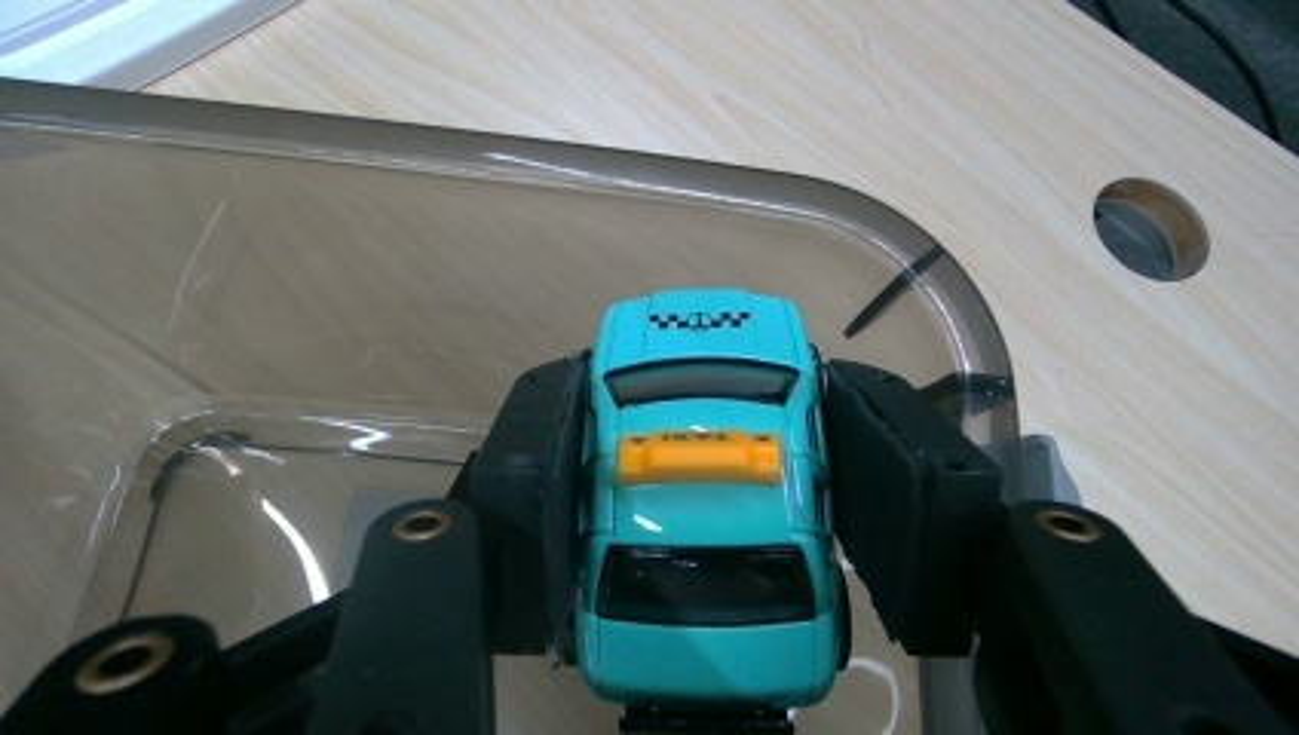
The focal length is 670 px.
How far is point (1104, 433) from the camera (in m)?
0.25
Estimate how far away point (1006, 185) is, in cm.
28.0
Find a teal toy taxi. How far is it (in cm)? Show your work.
Position in the image: (715, 601)
Edge pixels: (586, 497), (828, 497)
Apparent size = 828 - 586 = 242 px
Actual size ≈ 3.1 cm
Depth = focal length × actual size / apparent size = 670 × 3.1 / 242 = 8.6 cm
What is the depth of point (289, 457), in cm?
21.8
